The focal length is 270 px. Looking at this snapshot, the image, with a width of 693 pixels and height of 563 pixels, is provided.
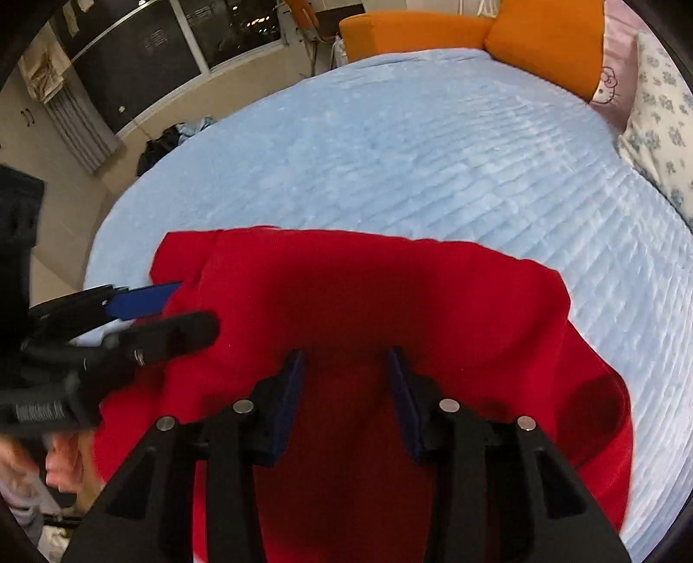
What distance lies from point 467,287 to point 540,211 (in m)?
0.164

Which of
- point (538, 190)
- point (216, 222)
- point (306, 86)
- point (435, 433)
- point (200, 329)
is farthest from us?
point (306, 86)

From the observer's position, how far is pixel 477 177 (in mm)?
225

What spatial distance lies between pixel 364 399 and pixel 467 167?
0.796ft

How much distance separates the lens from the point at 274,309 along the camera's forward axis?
0.417ft

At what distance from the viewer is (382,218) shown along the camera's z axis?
0.219 meters

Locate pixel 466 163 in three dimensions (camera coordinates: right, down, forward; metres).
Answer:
(0.126, -0.132, 0.237)

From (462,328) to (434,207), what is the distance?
0.137 metres

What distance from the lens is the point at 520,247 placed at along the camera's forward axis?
0.183 metres

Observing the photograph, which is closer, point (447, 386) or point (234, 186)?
point (447, 386)

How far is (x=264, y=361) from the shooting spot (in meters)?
0.120

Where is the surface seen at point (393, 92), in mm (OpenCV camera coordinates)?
(76, -315, 336)

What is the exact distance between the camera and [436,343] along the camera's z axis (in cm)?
11.5

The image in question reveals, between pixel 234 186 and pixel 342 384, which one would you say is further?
pixel 234 186

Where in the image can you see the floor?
[130, 153]

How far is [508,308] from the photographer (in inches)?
4.48

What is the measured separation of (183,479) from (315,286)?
103 mm

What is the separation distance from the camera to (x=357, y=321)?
12.7 cm
